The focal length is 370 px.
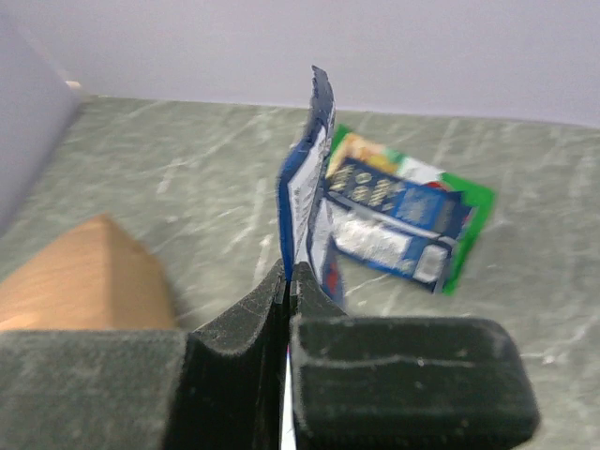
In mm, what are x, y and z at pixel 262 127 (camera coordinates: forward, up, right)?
(704, 180, -84)

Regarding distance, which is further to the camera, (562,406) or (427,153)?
(427,153)

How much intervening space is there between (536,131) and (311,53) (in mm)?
399

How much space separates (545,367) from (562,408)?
0.149 feet

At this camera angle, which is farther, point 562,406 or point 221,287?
point 221,287

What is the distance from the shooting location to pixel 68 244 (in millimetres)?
476

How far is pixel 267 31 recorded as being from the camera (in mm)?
583

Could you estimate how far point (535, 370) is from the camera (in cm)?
45.6

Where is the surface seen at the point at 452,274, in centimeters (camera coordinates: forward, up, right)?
(51.5, -7.3, 20.4)

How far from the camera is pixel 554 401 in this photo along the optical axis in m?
0.438

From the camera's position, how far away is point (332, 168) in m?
0.592

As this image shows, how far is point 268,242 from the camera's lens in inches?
23.27

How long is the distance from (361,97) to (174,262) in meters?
0.433

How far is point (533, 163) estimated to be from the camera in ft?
1.927

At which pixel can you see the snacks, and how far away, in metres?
(403, 225), 0.533 metres

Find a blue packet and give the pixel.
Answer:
(309, 178)

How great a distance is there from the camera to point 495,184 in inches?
22.84

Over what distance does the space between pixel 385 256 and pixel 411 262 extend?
0.036 metres
